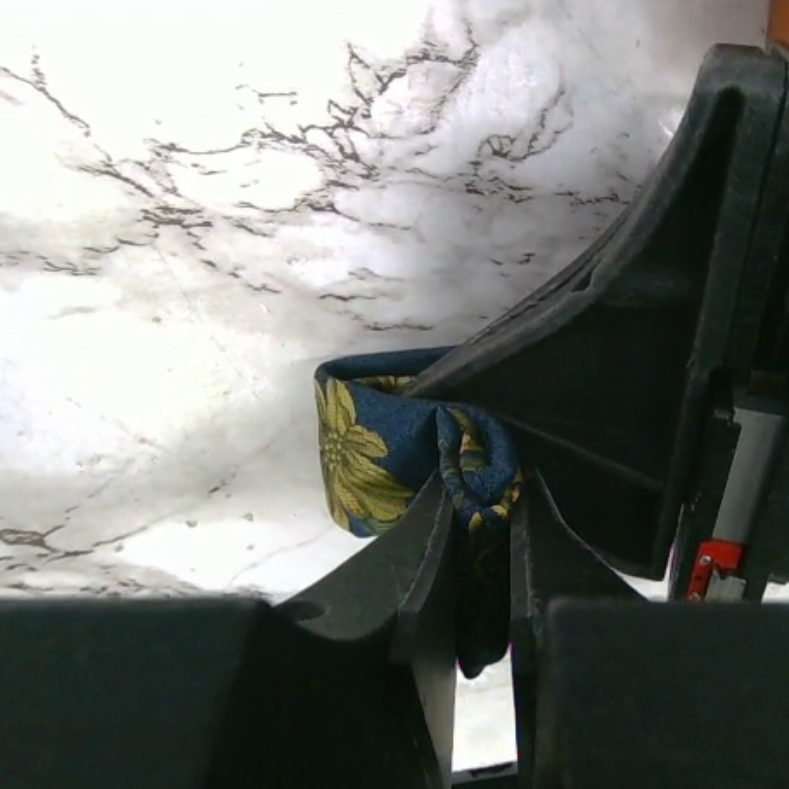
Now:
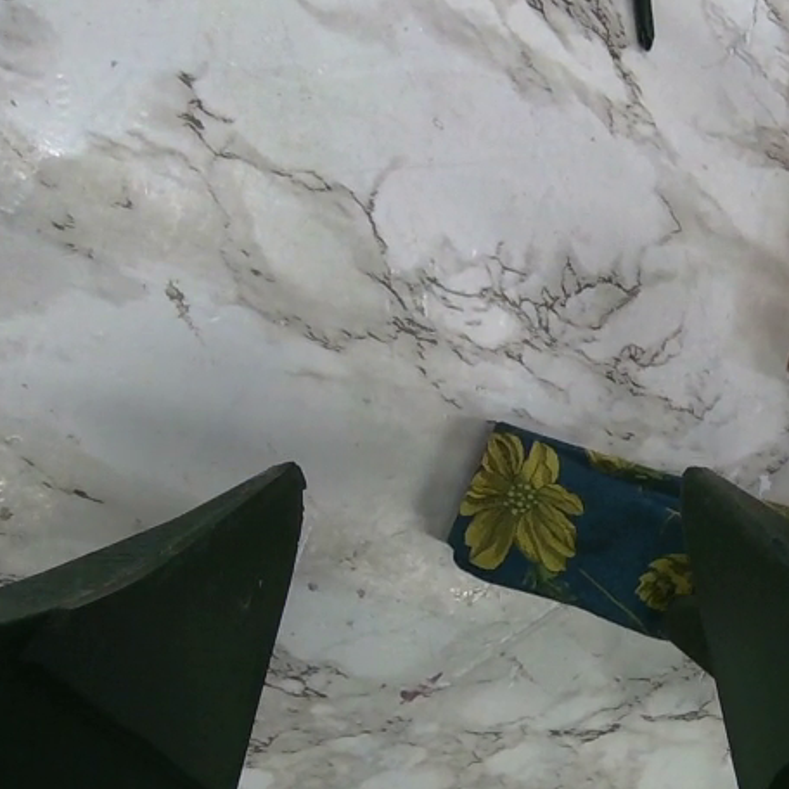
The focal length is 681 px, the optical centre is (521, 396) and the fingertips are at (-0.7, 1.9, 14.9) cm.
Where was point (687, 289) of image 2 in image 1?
[556, 25]
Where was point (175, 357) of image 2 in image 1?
out of view
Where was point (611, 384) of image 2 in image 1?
[478, 199]
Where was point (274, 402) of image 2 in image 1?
[50, 353]
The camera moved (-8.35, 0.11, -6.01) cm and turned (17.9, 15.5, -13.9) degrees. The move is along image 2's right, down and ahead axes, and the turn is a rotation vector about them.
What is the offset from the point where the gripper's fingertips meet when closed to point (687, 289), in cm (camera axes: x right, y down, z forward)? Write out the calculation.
In image 1: (556, 25)
Lens distortion: small
With the camera's turn undone = (556, 25) rotated by (-17.9, -15.5, 13.9) degrees = (432, 261)
Parallax in x = 432 - 687 = -255 px
Pixels from centre = 432 - 521 = -89 px
Depth = (focal length × move right - pixels from centre × move ahead) / parallax = (681 × (-8.35) - (-89) × (-6.01)) / (-255) = (-5686.35 - 534.89) / (-255) = -6221.24 / (-255) = 24.4 cm
Right of the camera = (x - centre x) × depth / focal length = (687 - 521) × 24.4 / 681 = 5.9 cm
Down from the camera = (y - centre y) × depth / focal length = (289 - 396) × 24.4 / 681 = -3.8 cm
Offset = (right, down, depth) - fingertips = (5.9, -3.8, 24.4) - (-0.7, 1.9, 14.9) = (6.6, -5.7, 9.5) cm
Would the fingertips close on that exact spot? no
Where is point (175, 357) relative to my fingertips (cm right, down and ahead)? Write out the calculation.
In image 1: out of view, so can't triangulate
Depth by eye ≈ 17.3 cm
Right of the camera = (x - centre x) × depth / focal length = (175 - 521) × 17.3 / 681 = -8.8 cm
Down from the camera = (y - centre y) × depth / focal length = (357 - 396) × 17.3 / 681 = -1.0 cm
Offset = (right, down, depth) - fingertips = (-8.8, -1.0, 17.3) - (-0.7, 1.9, 14.9) = (-8.1, -2.9, 2.4) cm
Would the fingertips close on that exact spot? no
